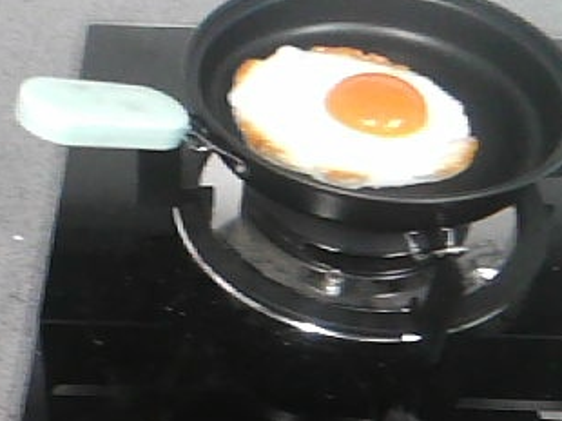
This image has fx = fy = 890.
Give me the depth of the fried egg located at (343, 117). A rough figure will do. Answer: 37 cm.
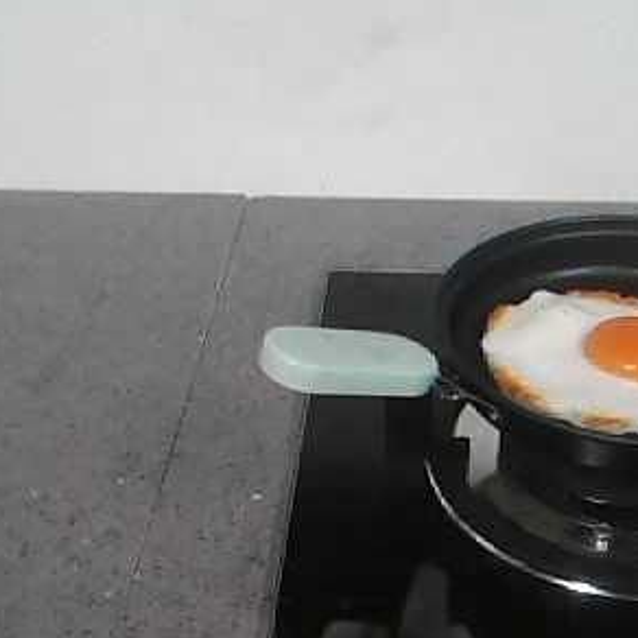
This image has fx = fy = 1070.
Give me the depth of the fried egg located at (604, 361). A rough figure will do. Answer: 42 cm.
